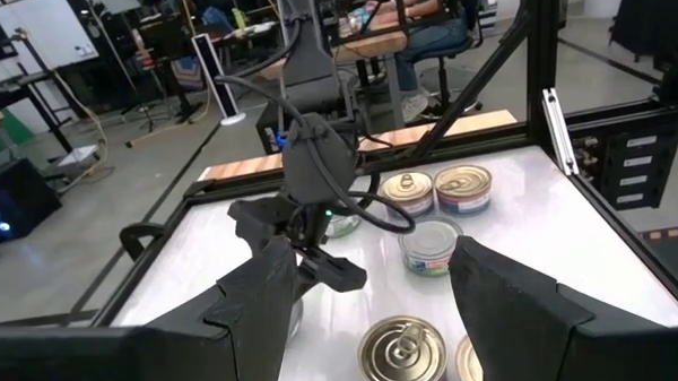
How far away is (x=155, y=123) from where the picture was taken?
188.85 inches

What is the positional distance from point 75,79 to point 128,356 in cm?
610.4

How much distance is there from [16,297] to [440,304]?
9.533 feet

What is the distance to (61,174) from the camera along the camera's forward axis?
12.222 ft

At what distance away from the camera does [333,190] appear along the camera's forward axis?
1.034 ft

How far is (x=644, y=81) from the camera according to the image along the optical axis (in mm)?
2705

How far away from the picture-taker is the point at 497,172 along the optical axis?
0.652 metres

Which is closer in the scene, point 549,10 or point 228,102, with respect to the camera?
point 549,10

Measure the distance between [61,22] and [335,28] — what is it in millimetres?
4063

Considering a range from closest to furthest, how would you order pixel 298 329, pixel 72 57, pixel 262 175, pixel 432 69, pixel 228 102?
pixel 298 329
pixel 262 175
pixel 432 69
pixel 228 102
pixel 72 57

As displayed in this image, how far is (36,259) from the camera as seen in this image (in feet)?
8.733

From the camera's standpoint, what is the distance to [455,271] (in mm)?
100

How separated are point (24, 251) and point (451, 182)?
11.425 feet

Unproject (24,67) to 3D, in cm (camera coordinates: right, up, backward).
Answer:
(-318.8, 124.8, -366.6)

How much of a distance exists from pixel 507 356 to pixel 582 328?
0.075 feet

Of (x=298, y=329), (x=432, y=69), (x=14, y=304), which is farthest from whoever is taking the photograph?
(x=432, y=69)

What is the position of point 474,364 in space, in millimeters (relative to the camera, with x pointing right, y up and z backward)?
(122, -157, -328)

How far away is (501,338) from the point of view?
0.078 m

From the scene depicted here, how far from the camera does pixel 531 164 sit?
0.647 metres

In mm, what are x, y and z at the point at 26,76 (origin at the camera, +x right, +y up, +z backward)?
(-3127, 1142, -3620)

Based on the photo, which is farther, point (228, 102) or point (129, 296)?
point (228, 102)

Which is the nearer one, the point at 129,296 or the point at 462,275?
the point at 462,275

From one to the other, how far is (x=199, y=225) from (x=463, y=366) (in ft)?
1.913
